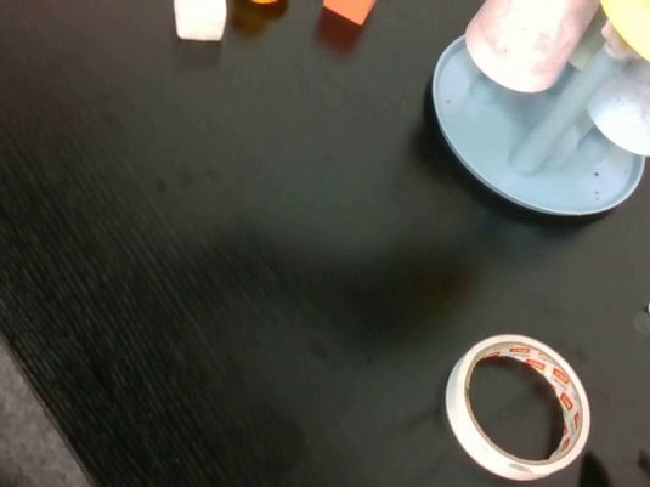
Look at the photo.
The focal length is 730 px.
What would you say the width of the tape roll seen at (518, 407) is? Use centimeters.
Maybe 9.1 centimeters.
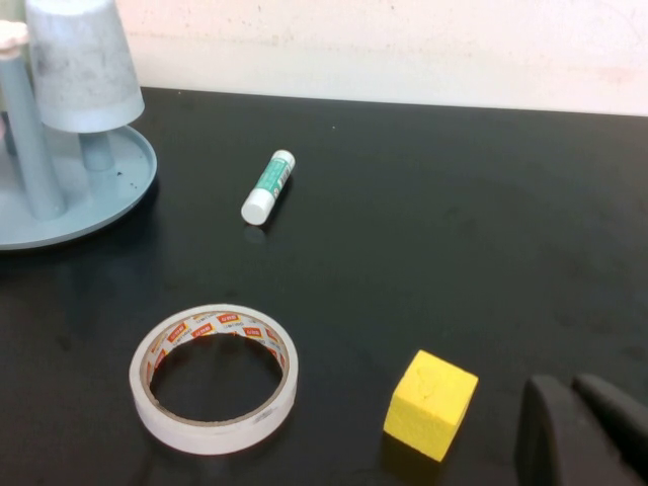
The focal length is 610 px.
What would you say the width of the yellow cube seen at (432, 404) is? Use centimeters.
Maybe 3.5 centimeters.
